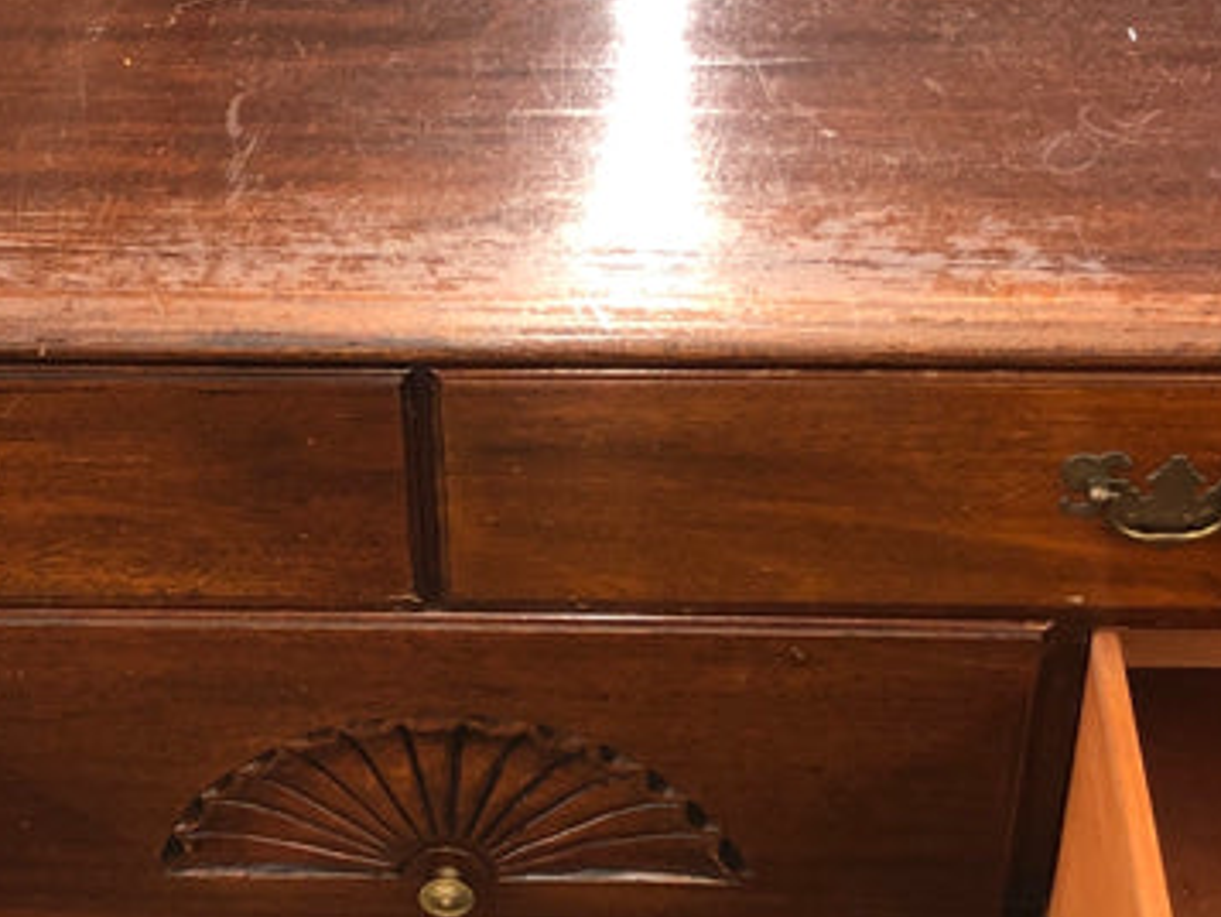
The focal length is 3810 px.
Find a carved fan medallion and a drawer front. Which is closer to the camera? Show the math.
Carved fan medallion: pixel (453, 809), depth ≈ 199.0 cm
Drawer front: pixel (1209, 521), depth ≈ 179.5 cm
Comparison: 179.5 < 199.0
Answer: drawer front
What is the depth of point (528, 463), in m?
1.792
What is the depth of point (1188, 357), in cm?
170.8
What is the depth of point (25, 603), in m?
1.882
